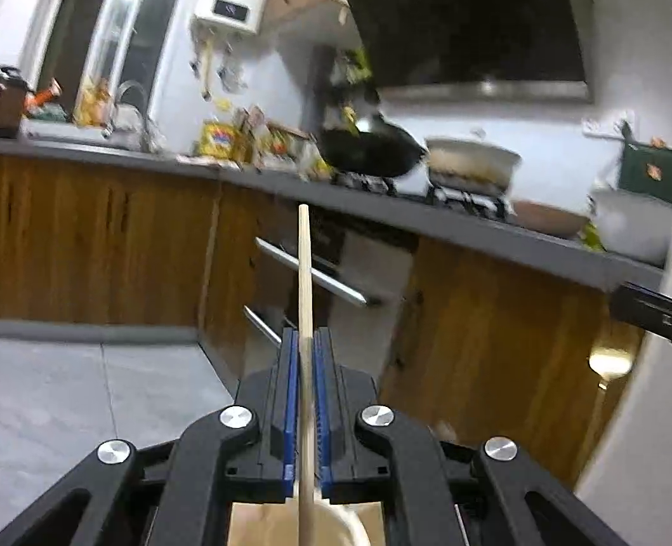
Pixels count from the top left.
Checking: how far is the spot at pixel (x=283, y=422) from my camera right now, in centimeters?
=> Roughly 8.2 cm
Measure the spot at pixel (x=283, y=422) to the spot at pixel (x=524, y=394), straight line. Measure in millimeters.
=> Roughly 512 mm
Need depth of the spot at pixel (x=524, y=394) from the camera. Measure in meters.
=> Roughly 0.488 m
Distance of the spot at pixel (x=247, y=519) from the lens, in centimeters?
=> Roughly 17.7 cm
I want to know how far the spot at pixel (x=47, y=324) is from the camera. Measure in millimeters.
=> Roughly 1221 mm
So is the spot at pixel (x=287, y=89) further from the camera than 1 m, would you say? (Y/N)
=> Y
